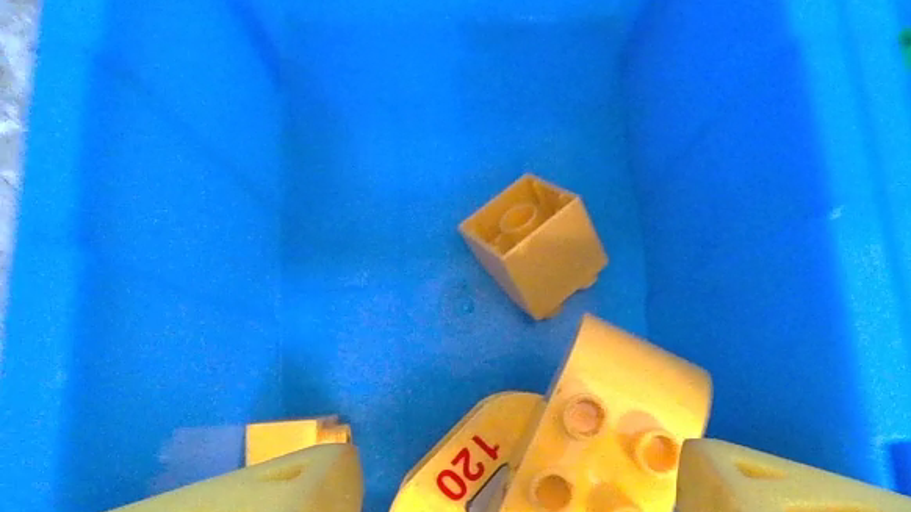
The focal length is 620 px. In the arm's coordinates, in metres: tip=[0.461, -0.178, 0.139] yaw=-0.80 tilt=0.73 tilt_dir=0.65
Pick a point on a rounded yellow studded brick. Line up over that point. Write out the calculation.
Rounded yellow studded brick: at (603, 481)
Where the gripper would land: (488, 451)
Offset right in the picture: about 0.020 m
Offset up in the picture: about -0.004 m
Picture right, in the arm's axes = (cos(yaw), sin(yaw)) = (cos(-0.80), sin(-0.80)) = (0.697, -0.717)
Picture up, in the arm's axes = (-sin(yaw), cos(yaw)) = (0.717, 0.697)
Move = offset right * picture right + offset up * picture up = 0.020 * (0.697, -0.717) + (-0.004) * (0.717, 0.697) = (0.011, -0.017) m
New position = tip + move = (0.461, -0.178) + (0.011, -0.017) = (0.472, -0.195) m
Distance to move = sqrt(0.011^2 + (-0.017)^2) = 0.02025 m
Already lined up (within 0.02 m)? 0.02025 >= 0.02, so no
